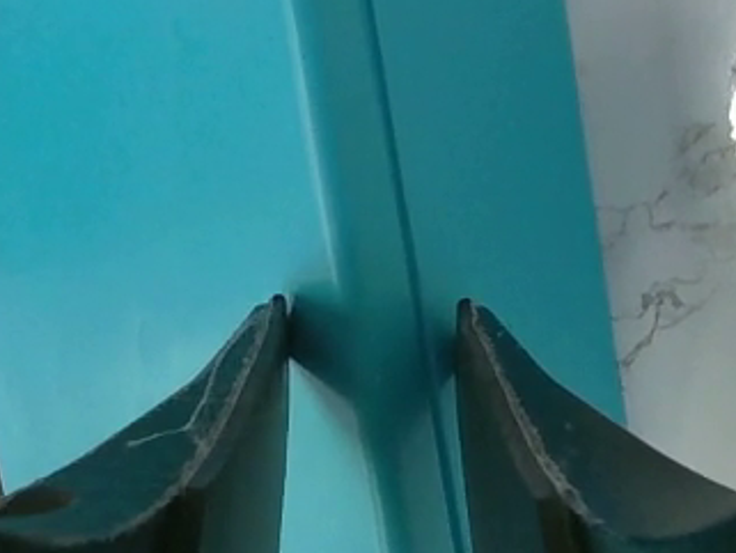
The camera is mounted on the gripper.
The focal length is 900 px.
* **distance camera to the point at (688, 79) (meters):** 0.16
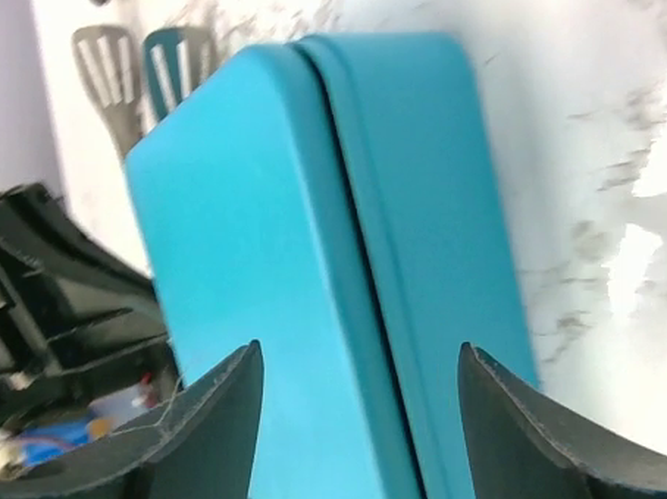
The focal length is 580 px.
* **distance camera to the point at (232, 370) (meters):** 0.12
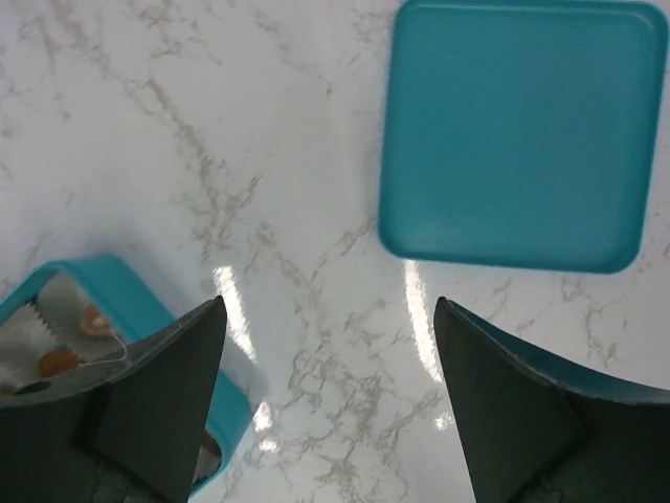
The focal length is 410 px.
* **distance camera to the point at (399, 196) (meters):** 0.30
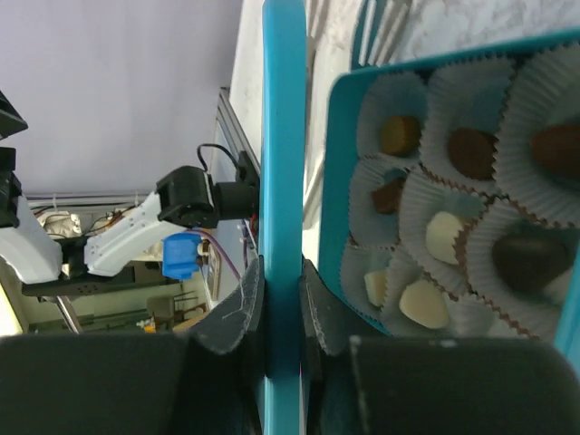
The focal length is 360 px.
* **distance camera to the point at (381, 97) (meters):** 0.27
